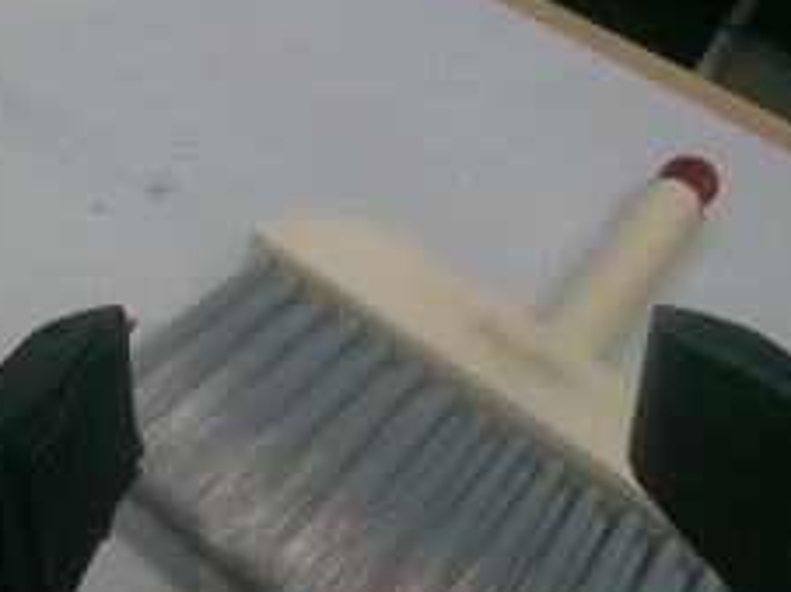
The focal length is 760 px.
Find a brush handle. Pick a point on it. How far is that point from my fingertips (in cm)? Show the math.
Where the fingertips would meet: at (384, 376), depth ≈ 11.2 cm
Brush handle: at (631, 257), depth ≈ 24.0 cm
Forward = object depth − fingertip depth = 24.0 − 11.2 = 12.8 cm
Right of the fingertips ≈ 8.8 cm
Down from the fingertips ≈ -3.0 cm
Straight-line distance = √(forward² + right² + down²) = √(12.8² + 8.8² + (-3.0)²) = 15.8 cm
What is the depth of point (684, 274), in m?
0.27
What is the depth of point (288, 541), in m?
0.15
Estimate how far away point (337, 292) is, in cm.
18.9
